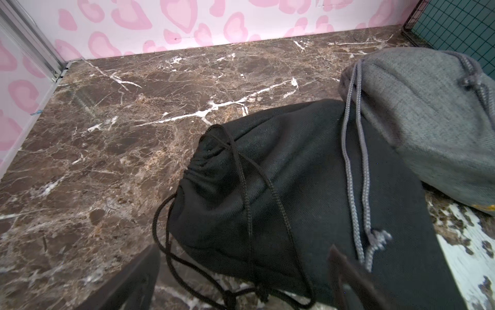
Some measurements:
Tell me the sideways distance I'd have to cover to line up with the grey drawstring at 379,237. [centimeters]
That's 8.8 cm to the right.

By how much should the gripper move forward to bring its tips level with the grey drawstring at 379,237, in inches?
0.5 in.

